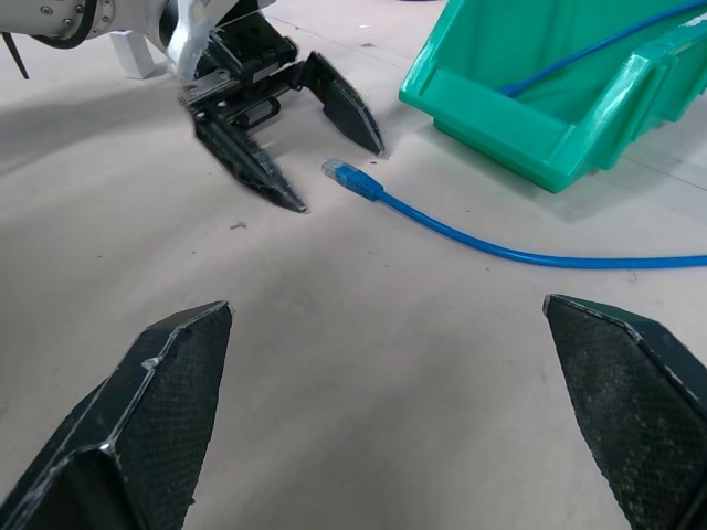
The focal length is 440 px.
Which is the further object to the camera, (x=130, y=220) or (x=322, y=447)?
(x=130, y=220)

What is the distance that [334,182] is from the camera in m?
0.24

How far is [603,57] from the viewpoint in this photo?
28.1 cm

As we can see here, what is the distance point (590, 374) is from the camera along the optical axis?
83 mm

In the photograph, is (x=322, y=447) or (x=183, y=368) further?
(x=322, y=447)

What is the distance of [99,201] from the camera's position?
0.781 feet

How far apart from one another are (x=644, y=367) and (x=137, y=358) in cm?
8.1

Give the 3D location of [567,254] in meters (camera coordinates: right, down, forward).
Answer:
(0.102, -0.005, 0.202)

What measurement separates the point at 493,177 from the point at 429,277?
8.7cm

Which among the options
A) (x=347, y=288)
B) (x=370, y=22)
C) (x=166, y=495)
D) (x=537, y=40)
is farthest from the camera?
(x=370, y=22)

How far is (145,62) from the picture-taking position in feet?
1.15

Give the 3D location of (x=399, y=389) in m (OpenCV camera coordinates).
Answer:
(0.018, 0.045, 0.156)

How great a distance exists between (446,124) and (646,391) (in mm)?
206

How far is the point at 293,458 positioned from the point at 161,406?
0.262ft

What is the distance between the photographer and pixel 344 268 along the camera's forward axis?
201 mm

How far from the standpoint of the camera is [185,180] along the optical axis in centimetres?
24.8

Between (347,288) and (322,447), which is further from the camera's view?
(347,288)

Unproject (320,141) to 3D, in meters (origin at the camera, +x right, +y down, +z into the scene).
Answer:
(-0.017, -0.078, 0.274)

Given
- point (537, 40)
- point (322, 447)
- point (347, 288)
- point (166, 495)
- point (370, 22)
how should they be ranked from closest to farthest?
point (166, 495) → point (322, 447) → point (347, 288) → point (537, 40) → point (370, 22)

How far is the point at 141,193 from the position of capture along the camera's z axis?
0.24 meters

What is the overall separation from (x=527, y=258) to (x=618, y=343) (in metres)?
0.13

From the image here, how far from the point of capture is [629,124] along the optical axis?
215 millimetres

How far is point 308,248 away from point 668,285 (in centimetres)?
16.0
